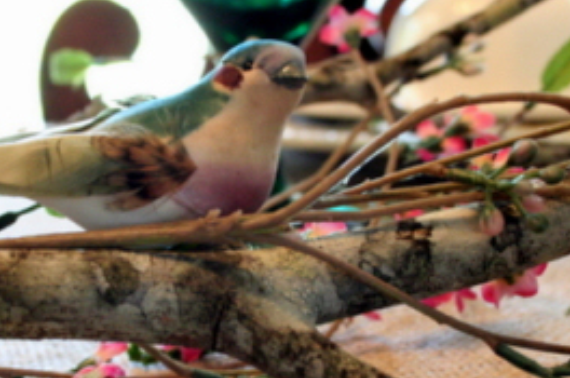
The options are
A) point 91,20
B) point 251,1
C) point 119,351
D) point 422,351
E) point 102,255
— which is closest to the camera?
point 102,255

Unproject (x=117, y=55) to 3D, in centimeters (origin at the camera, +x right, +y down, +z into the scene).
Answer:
(-13, -11, 79)

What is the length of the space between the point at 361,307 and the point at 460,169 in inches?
2.4

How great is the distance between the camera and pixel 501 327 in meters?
0.53

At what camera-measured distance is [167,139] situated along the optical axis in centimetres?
32

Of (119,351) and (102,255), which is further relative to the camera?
(119,351)

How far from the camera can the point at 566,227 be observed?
0.37m

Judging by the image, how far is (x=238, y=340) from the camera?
0.32 metres

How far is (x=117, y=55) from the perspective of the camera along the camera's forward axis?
79 centimetres

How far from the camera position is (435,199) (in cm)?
33

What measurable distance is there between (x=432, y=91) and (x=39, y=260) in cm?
61

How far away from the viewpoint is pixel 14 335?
0.30 metres

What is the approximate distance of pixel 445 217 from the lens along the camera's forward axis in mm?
367

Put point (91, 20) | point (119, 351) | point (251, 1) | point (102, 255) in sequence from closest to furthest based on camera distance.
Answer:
point (102, 255)
point (119, 351)
point (251, 1)
point (91, 20)

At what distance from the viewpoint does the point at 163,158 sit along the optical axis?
0.32 metres

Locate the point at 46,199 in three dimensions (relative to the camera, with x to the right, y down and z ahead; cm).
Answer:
(-8, 0, 32)

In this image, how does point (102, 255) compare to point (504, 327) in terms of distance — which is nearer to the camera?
point (102, 255)

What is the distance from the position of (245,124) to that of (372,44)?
1.01 meters

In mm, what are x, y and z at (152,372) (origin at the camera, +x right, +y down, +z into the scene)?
(-59, 82, 437)

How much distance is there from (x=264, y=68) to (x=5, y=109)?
2.82 feet

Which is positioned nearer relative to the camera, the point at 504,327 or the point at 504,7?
the point at 504,327

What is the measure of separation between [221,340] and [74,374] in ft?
0.32

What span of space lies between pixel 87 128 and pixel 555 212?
0.17m
